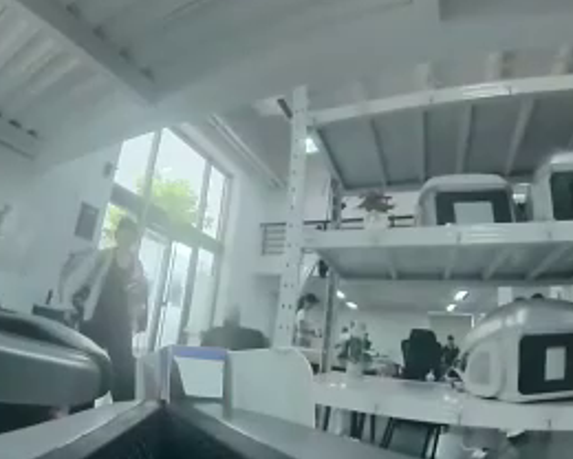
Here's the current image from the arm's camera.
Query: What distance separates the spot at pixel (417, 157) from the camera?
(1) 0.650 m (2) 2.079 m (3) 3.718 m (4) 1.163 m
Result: (4) 1.163 m
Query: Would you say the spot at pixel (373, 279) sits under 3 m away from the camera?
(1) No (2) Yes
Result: (2) Yes
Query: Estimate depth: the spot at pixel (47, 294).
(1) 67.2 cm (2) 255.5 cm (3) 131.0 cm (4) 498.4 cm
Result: (2) 255.5 cm
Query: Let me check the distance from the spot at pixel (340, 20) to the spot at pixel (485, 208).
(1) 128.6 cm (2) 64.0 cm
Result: (1) 128.6 cm
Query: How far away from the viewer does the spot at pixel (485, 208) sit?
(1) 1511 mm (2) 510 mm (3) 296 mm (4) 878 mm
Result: (4) 878 mm
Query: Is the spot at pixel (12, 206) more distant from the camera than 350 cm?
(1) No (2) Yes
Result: (1) No
